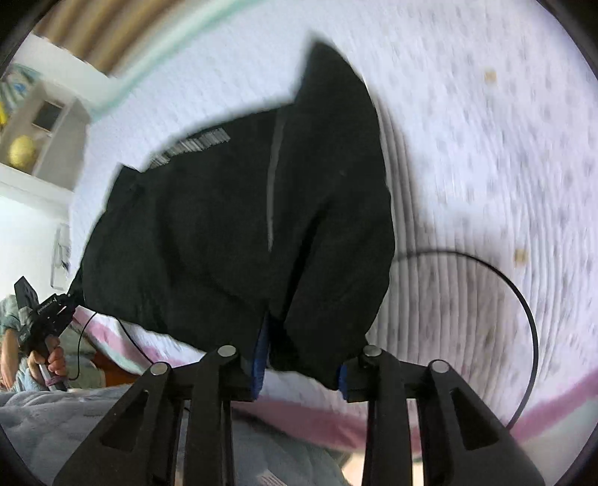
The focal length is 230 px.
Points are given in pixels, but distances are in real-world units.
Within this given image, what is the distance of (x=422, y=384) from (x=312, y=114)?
6.50 inches

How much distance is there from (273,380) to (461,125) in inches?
14.49

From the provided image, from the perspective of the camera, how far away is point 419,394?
0.211 feet

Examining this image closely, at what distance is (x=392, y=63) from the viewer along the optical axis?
0.242m

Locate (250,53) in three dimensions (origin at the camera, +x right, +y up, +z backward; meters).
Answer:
(-0.113, 0.472, -0.400)

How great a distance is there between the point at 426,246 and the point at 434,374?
6.12 inches

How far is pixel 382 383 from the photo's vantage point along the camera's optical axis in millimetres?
62

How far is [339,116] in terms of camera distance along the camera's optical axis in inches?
5.51

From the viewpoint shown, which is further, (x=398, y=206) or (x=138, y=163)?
(x=138, y=163)

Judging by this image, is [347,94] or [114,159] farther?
[114,159]

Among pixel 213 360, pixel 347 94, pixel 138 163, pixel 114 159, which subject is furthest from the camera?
pixel 114 159

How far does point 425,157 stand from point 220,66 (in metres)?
0.568

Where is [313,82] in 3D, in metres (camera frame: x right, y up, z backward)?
(0.012, 0.134, -0.151)

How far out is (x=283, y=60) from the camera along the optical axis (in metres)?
0.341

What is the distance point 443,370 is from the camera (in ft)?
0.208

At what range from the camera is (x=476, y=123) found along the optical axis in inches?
7.15

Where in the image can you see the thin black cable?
[523,298]

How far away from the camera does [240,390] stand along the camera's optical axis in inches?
2.68
